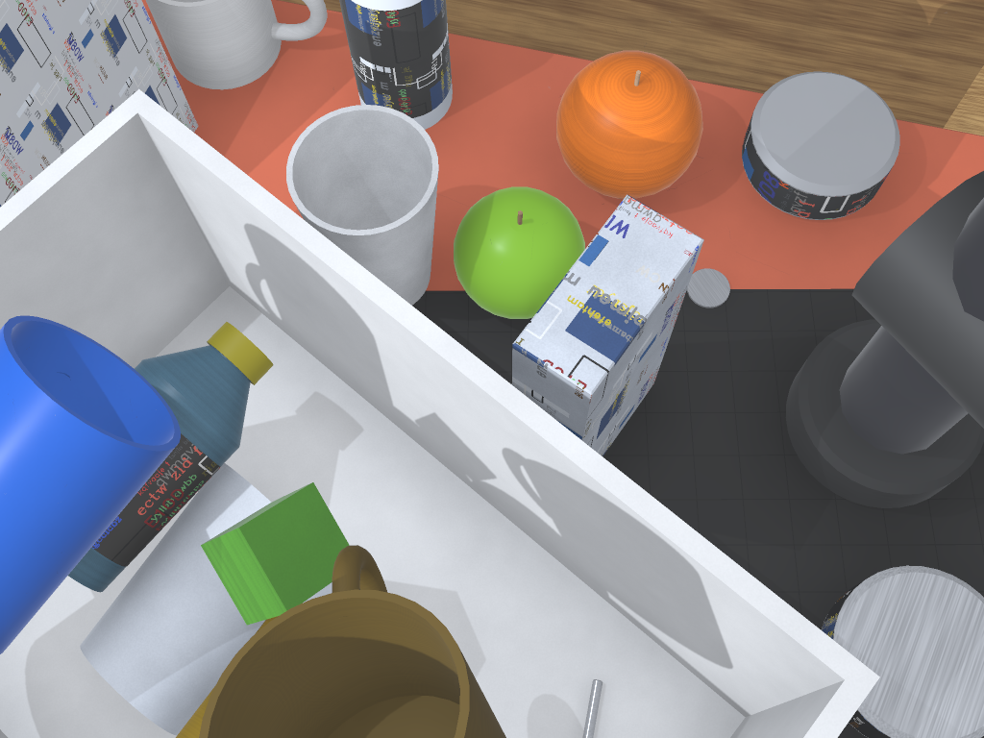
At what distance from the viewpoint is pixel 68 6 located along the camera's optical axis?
1.661ft

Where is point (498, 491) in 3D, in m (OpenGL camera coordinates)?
(0.003, -0.060, -0.532)

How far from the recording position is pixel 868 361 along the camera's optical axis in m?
0.513

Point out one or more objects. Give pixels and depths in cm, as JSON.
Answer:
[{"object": "coin", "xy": [708, 288], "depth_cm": 61.6}, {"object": "cup", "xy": [370, 190], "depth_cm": 59.2}]

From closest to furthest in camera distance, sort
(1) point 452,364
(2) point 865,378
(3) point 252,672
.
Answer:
(3) point 252,672 < (1) point 452,364 < (2) point 865,378

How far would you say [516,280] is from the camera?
0.560m

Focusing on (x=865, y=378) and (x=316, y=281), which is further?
(x=865, y=378)

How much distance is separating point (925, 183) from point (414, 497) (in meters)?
0.357

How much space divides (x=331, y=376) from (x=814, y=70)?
54.1 centimetres

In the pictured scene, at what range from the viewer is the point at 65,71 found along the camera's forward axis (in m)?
0.521

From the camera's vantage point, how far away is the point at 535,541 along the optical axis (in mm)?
560

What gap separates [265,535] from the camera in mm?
428

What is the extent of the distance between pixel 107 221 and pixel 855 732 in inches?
17.02

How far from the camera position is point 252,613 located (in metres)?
0.445

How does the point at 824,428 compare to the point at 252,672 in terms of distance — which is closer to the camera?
the point at 252,672

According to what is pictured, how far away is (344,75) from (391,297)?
29.8 cm

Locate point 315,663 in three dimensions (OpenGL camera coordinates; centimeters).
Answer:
(-6.3, -10.5, -38.5)

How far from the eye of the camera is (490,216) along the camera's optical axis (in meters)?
0.565
